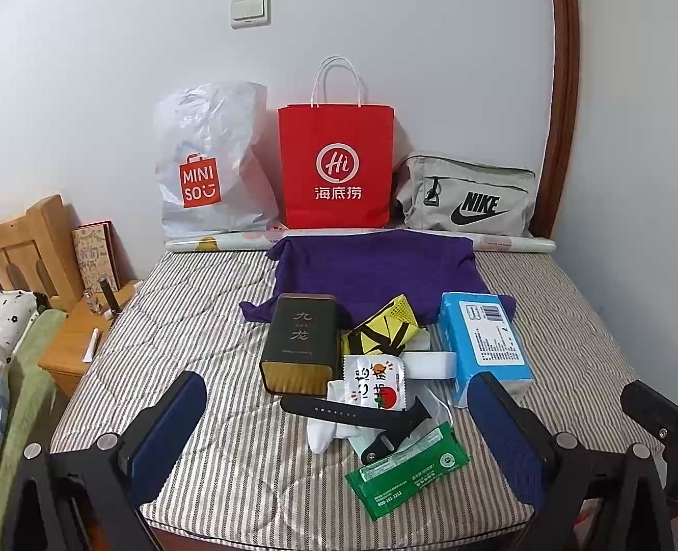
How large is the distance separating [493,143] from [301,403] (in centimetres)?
76.7

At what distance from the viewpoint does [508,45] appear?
1.786 ft

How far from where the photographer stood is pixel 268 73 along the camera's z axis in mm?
586

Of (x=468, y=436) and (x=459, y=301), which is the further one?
(x=459, y=301)

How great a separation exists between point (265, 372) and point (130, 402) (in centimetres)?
19.8

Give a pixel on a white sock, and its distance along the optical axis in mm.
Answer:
[325,433], 279 mm

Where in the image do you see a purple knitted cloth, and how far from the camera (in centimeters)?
(374,272), 55.5 centimeters

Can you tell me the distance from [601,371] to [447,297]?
30.3 centimetres

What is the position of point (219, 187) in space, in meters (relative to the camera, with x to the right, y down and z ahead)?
(-0.227, -0.169, 0.552)

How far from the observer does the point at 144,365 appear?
14.41 inches

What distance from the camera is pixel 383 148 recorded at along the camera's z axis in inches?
23.31

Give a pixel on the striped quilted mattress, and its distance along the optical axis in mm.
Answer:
(221, 440), 292 mm

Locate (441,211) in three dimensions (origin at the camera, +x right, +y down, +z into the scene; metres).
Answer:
(0.220, -0.137, 0.636)

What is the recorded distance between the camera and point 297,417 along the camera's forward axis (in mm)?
324

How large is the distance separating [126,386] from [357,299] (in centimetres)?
37.1

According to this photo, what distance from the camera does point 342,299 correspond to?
19.32 inches

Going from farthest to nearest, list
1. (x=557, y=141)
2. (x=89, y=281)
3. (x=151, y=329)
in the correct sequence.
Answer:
(x=89, y=281) > (x=557, y=141) > (x=151, y=329)

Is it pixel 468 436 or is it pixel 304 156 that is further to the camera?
pixel 304 156

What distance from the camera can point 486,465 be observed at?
267mm

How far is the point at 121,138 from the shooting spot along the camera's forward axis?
0.618 m
